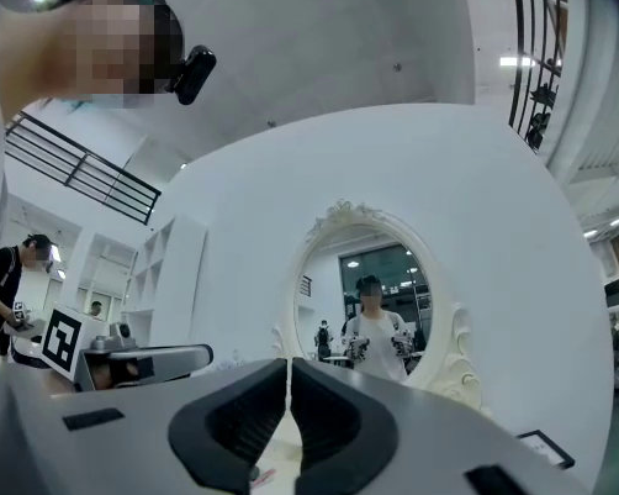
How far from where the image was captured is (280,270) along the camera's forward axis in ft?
2.492

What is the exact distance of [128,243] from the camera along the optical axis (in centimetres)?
211.3

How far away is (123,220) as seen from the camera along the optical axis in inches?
85.32

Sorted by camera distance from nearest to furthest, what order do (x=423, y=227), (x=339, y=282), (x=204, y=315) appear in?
(x=423, y=227) < (x=339, y=282) < (x=204, y=315)

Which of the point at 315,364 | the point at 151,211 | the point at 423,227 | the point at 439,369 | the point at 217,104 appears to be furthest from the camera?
the point at 217,104

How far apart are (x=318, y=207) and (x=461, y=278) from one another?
0.578m

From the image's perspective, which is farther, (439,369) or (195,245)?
(195,245)

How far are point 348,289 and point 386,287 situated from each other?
5.07 inches

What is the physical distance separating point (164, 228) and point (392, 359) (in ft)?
5.015

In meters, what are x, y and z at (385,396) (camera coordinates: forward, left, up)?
(0.059, -0.032, -0.059)

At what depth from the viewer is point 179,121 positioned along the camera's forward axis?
353.5 centimetres

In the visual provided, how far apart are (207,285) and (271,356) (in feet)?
2.044

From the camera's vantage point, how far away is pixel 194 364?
0.148 m

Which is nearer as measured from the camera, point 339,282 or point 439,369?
point 439,369

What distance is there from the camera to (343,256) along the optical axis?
26.78 inches

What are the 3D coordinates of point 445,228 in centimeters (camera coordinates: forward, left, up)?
(51.5, -42.0, 6.5)

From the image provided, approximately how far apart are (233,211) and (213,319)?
67.5 centimetres

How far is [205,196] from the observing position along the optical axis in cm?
152.6

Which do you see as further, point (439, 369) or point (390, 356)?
point (390, 356)

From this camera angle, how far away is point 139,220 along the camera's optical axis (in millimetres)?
2534

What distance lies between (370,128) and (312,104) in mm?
4018

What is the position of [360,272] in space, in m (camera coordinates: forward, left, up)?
(0.628, -0.176, -0.083)

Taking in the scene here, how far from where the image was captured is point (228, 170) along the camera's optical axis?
149.4 cm
